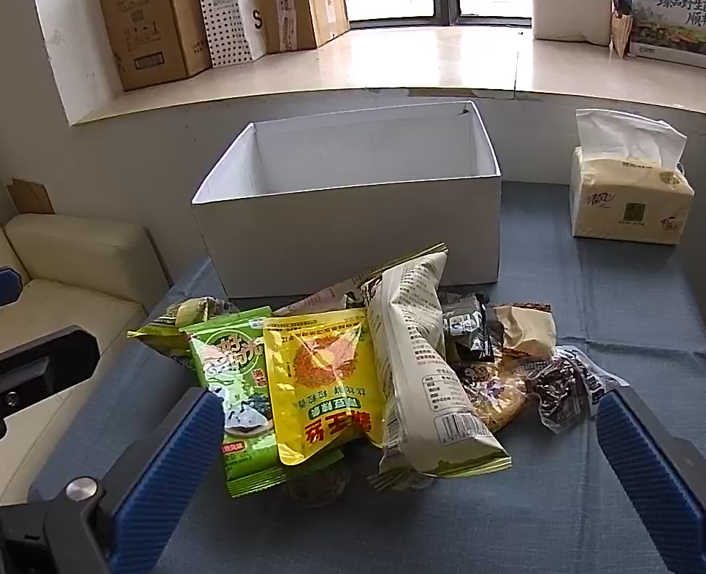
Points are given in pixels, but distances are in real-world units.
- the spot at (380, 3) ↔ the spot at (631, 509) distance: 116.1 centimetres
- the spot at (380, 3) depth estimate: 98.3 centimetres
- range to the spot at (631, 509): 23.7 centimetres
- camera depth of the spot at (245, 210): 40.1 centimetres
